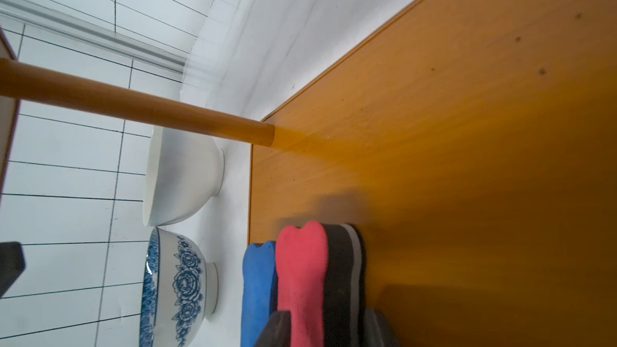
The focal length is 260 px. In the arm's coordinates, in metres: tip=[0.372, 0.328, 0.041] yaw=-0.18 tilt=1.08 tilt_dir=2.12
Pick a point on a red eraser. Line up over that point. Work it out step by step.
Red eraser: at (303, 297)
Spot straight below the gripper: (329, 324)
Gap right in the image: about 0.000 m
Gap up in the image: about 0.010 m
Image right, in the arm's axes = (cos(yaw), sin(yaw)) = (cos(-0.18), sin(-0.18)) = (0.984, -0.179)
Image up, in the arm's axes = (-sin(yaw), cos(yaw)) = (0.179, 0.984)
Move = gap right * image right + gap up * image up = 0.000 * (0.984, -0.179) + 0.010 * (0.179, 0.984) = (0.002, 0.010) m
Target = tip + move = (0.372, 0.328) + (0.002, 0.010) = (0.374, 0.338) m
Distance to move = sqrt(0.002^2 + 0.010^2) = 0.010 m
Lined up before moving (within 0.02 m)? 0.010 < 0.02, so yes
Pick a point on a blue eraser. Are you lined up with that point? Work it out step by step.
Blue eraser: at (256, 293)
Spot straight below the gripper: (329, 324)
Gap right in the image: about -0.051 m
Gap up in the image: about 0.005 m
Image right, in the arm's axes = (cos(yaw), sin(yaw)) = (cos(-0.18), sin(-0.18)) = (0.984, -0.179)
Image up, in the arm's axes = (-sin(yaw), cos(yaw)) = (0.179, 0.984)
Move = gap right * image right + gap up * image up = -0.051 * (0.984, -0.179) + 0.005 * (0.179, 0.984) = (-0.049, 0.014) m
Target = tip + move = (0.372, 0.328) + (-0.049, 0.014) = (0.323, 0.342) m
Distance to move = sqrt((-0.049)^2 + 0.014^2) = 0.051 m
Lined up (within 0.02 m)? 0.051 >= 0.02, so no
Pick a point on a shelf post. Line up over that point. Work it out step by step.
Shelf post: at (124, 102)
Spot straight below the gripper: (329, 324)
Gap right in the image: about -0.081 m
Gap up in the image: about 0.093 m
Image right, in the arm's axes = (cos(yaw), sin(yaw)) = (cos(-0.18), sin(-0.18)) = (0.984, -0.179)
Image up, in the arm's axes = (-sin(yaw), cos(yaw)) = (0.179, 0.984)
Move = gap right * image right + gap up * image up = -0.081 * (0.984, -0.179) + 0.093 * (0.179, 0.984) = (-0.063, 0.106) m
Target = tip + move = (0.372, 0.328) + (-0.063, 0.106) = (0.309, 0.434) m
Distance to move = sqrt((-0.063)^2 + 0.106^2) = 0.123 m
Lined up before moving (within 0.02 m)? 0.123 >= 0.02, so no
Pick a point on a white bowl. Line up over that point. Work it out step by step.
White bowl: at (182, 179)
Spot straight below the gripper: (329, 324)
Gap right in the image: about -0.194 m
Gap up in the image: about 0.084 m
Image right, in the arm's axes = (cos(yaw), sin(yaw)) = (cos(-0.18), sin(-0.18)) = (0.984, -0.179)
Image up, in the arm's axes = (-sin(yaw), cos(yaw)) = (0.179, 0.984)
Move = gap right * image right + gap up * image up = -0.194 * (0.984, -0.179) + 0.084 * (0.179, 0.984) = (-0.176, 0.117) m
Target = tip + move = (0.372, 0.328) + (-0.176, 0.117) = (0.196, 0.445) m
Distance to move = sqrt((-0.176)^2 + 0.117^2) = 0.211 m
Lined up before moving (within 0.02 m)? 0.211 >= 0.02, so no
